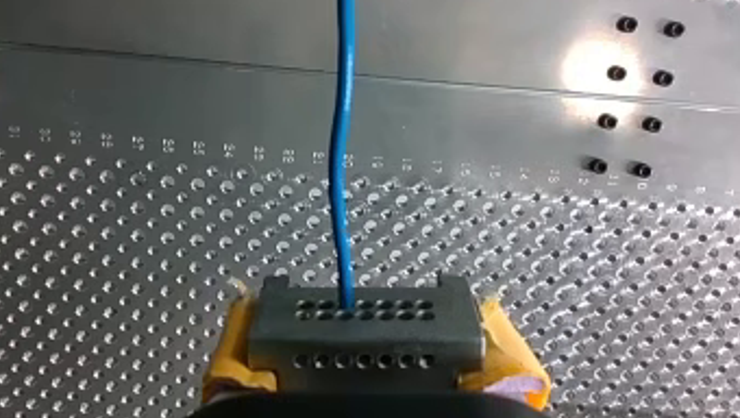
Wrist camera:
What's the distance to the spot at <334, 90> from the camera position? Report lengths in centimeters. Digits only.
42.7
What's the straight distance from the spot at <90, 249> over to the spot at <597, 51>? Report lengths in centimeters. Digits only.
36.3
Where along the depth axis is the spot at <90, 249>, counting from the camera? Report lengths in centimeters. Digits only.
45.2
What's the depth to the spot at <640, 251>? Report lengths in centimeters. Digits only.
46.5
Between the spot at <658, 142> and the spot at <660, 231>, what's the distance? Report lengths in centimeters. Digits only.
6.3
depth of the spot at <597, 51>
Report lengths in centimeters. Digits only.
42.6
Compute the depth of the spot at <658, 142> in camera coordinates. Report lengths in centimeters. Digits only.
44.3
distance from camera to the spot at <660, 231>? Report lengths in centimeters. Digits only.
46.1
